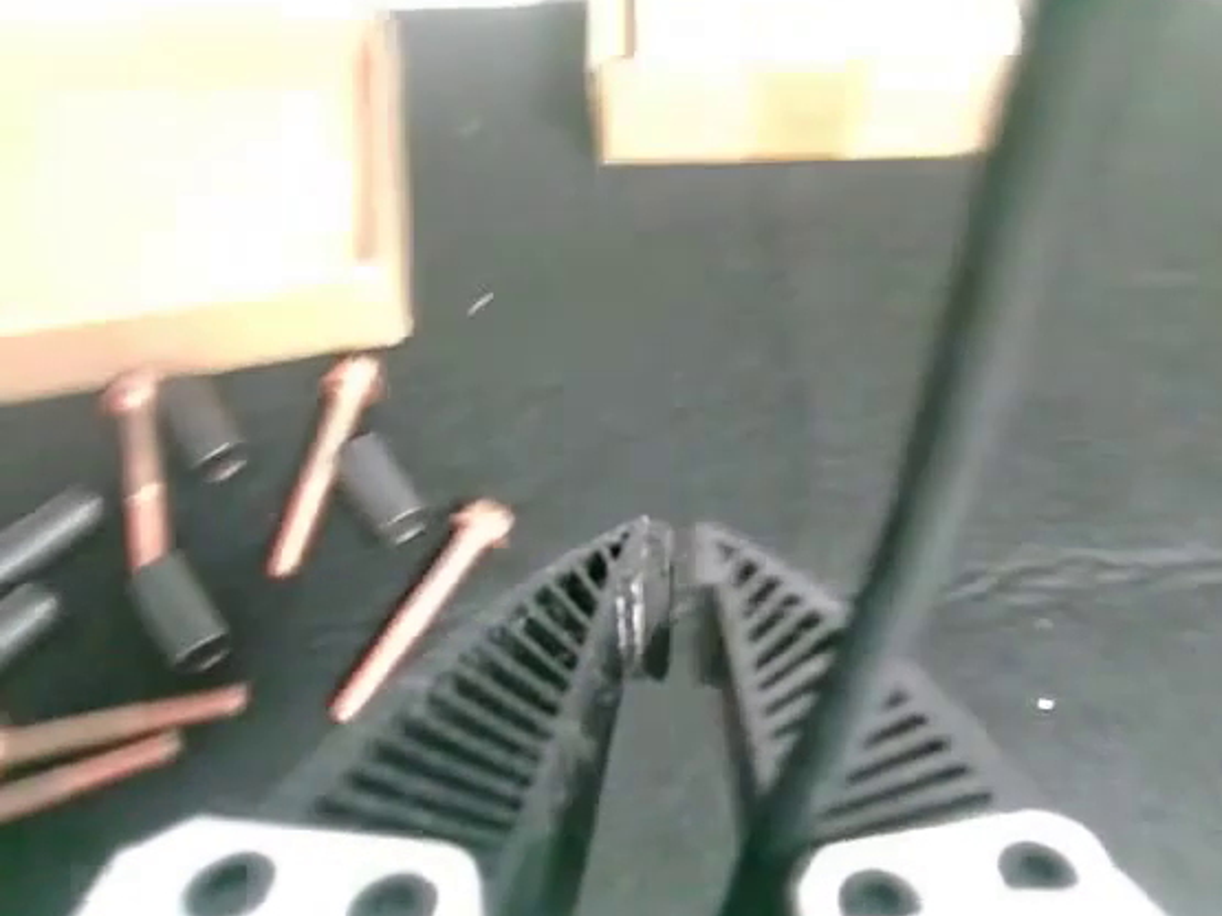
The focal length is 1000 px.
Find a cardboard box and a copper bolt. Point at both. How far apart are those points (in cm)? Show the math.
Cardboard box: pixel (203, 177), depth ≈ 39.7 cm
Copper bolt: pixel (481, 522), depth ≈ 32.1 cm
Offset across the image ≈ 17.8 cm
Depth offset = 39.7 − 32.1 = 7.6 cm
Straight-line distance = √(offset across the image² + depth offset²) = √(17.8² + 7.6²) = 19.4 cm
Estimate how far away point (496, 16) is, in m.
0.466
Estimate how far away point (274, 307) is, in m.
0.328
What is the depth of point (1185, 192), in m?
0.410
